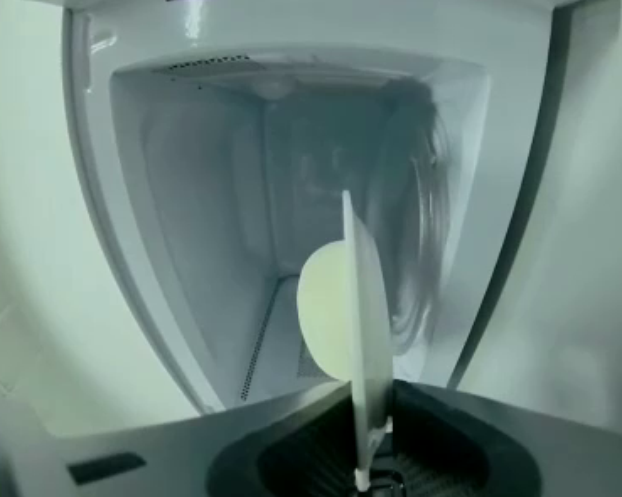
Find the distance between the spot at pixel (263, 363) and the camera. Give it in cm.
28.6
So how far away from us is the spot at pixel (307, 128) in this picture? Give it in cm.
32.7
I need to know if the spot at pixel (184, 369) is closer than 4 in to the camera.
no
